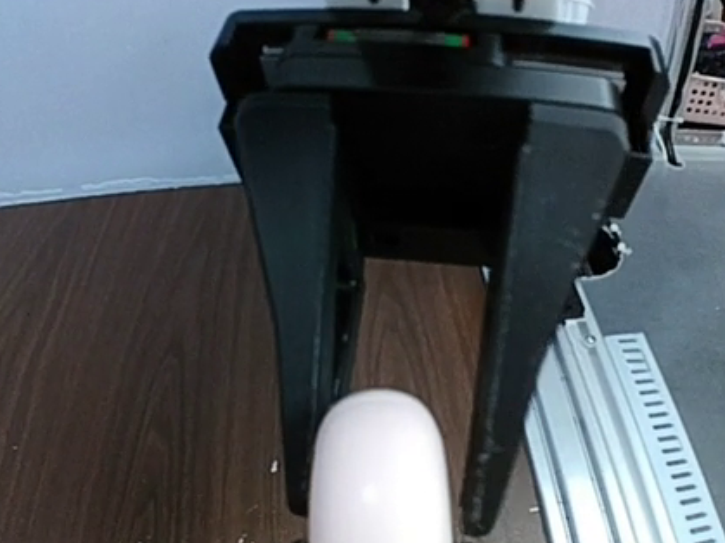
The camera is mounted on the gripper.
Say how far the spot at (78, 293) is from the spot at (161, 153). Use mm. approx. 235 mm
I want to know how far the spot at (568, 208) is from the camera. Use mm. approx. 102 mm
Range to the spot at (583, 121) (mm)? approx. 104 mm
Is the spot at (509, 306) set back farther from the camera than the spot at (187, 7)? no
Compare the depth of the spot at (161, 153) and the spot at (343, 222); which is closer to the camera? the spot at (343, 222)
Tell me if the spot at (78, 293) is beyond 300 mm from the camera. yes
